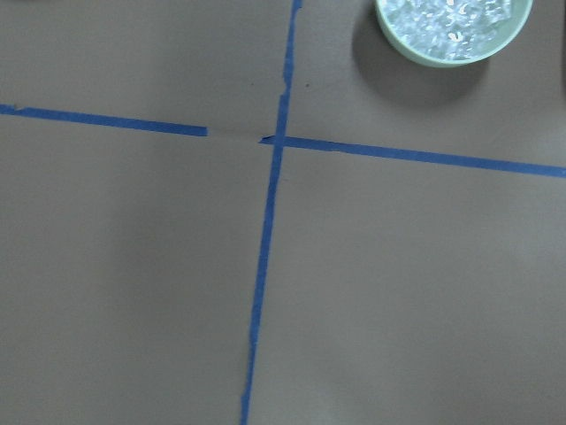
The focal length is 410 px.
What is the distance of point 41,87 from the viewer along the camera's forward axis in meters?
0.405

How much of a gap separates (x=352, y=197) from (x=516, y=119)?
0.585ft

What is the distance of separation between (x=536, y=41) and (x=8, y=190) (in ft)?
1.784

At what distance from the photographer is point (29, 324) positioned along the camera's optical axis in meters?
0.405

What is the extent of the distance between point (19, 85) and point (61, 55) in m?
0.051

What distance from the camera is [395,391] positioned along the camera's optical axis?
403 mm

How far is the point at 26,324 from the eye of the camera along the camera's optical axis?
0.405 m

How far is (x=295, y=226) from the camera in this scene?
40.4 cm

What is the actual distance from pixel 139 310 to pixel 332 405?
0.213 meters

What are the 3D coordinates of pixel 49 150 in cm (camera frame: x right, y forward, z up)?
(-23.2, 40.5, 6.0)

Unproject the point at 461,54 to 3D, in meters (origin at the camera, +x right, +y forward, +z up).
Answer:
(0.158, 0.365, 0.140)

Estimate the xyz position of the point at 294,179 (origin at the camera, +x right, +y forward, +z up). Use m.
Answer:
(0.011, 0.404, 0.031)

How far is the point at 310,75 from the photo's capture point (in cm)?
40.3

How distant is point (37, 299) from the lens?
1.328 feet

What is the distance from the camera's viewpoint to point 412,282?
40.3 cm

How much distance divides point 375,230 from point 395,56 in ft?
0.567

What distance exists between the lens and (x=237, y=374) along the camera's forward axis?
1.325ft

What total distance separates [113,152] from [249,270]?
0.584 feet
